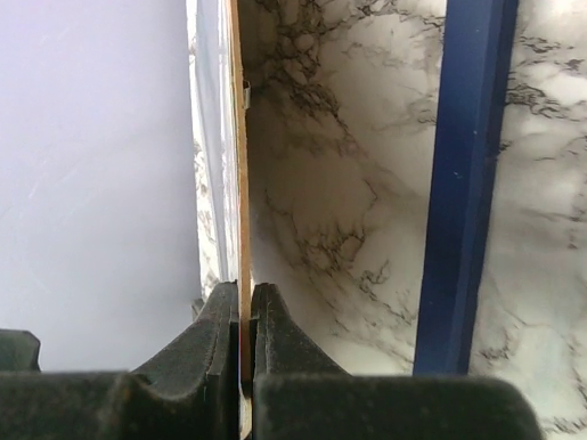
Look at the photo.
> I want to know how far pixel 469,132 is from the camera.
6.6 in.
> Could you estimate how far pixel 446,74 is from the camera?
6.9 in.
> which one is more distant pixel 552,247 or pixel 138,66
Pixel 138,66.
